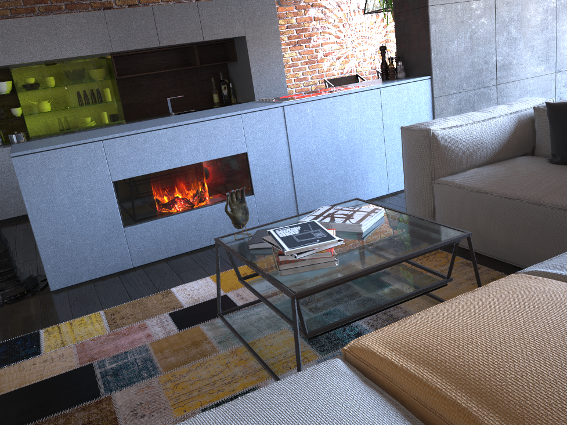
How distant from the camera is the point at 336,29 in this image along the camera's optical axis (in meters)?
6.86

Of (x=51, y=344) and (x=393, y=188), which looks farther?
(x=393, y=188)

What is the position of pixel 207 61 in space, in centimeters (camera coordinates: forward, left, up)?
(617, 91, 180)

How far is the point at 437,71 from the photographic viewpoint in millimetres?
3953

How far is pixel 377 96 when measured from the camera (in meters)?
3.77

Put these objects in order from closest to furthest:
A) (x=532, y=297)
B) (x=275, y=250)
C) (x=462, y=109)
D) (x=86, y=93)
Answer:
(x=532, y=297)
(x=275, y=250)
(x=462, y=109)
(x=86, y=93)

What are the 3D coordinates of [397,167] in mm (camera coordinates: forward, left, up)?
(3983, -880, 346)

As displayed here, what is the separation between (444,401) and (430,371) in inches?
3.9

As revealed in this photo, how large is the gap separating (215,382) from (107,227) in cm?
153

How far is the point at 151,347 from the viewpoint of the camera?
7.36 feet

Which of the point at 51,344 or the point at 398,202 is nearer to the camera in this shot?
the point at 51,344

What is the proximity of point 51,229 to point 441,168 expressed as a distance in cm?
225

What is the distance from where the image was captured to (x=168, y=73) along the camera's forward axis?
601 cm

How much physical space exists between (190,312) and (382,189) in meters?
2.00

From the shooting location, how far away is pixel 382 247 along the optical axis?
1901mm

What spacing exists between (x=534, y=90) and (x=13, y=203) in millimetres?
4870

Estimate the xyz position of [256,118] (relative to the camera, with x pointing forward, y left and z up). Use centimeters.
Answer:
(339, 18, 62)

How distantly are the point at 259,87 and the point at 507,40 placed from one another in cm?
263

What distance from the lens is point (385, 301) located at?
1946mm

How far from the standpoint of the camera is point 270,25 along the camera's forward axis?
571 centimetres

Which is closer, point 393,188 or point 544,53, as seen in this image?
point 393,188

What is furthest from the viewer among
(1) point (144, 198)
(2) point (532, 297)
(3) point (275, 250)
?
(1) point (144, 198)

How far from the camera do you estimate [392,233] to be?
79.7 inches
